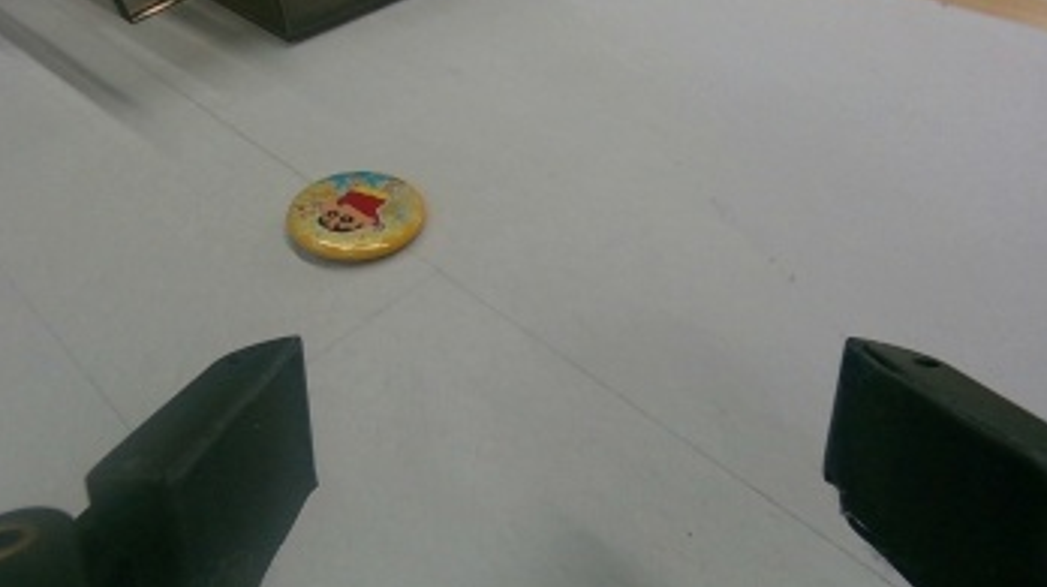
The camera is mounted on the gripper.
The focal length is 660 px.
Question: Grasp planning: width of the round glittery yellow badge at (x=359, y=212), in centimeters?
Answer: roughly 4.3 centimeters

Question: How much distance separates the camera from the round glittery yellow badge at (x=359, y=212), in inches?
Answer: roughly 8.2 inches

